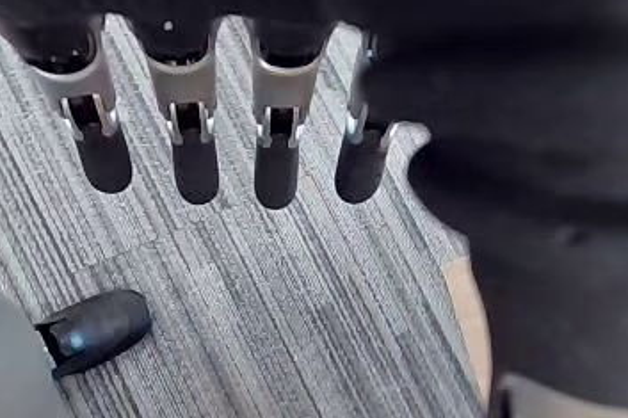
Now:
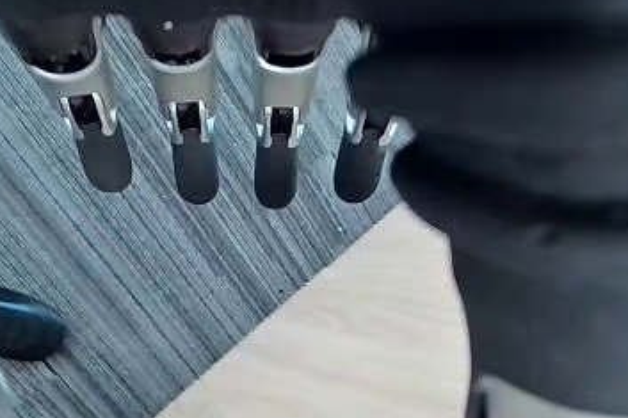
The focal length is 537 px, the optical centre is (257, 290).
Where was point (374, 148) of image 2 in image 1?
on the gripper
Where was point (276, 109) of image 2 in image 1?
on the gripper
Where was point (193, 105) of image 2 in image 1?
on the gripper
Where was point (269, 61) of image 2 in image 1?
on the gripper
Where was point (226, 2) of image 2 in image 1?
on the gripper
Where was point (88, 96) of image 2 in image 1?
on the gripper
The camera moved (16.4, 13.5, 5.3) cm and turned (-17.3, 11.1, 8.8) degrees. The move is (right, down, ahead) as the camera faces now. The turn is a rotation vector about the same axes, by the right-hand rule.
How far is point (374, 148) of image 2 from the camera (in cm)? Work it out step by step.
In image 1: it moves with the camera, so can't triangulate
Estimated depth ~ 13.8 cm
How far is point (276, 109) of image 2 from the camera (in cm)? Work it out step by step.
In image 1: it moves with the camera, so can't triangulate
Estimated depth ~ 14.6 cm
